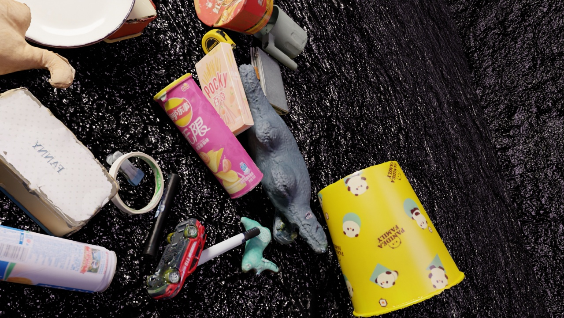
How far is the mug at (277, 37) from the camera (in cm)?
92.8
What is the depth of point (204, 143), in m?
0.64
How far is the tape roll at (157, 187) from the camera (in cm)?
56.4
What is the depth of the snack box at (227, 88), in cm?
72.1
